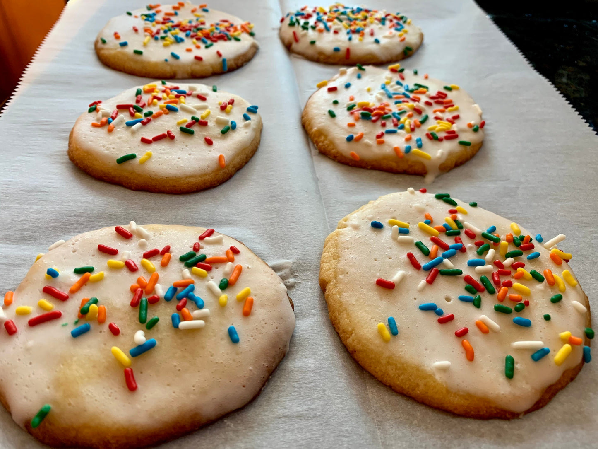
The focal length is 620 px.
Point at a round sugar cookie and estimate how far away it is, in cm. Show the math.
Pixel: (456, 303)
Endpoints: (325, 243), (588, 361)
Size in the image = √((588 - 325)² + (361 - 243)²) = 288 px
Physical size ≈ 7.5 cm
Distance from the camera = focal length · physical size / size in the image = 620 · 7.5 / 288 = 16.1 cm
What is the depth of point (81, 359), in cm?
14.3
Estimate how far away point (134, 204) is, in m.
0.191
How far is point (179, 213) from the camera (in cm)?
19.0
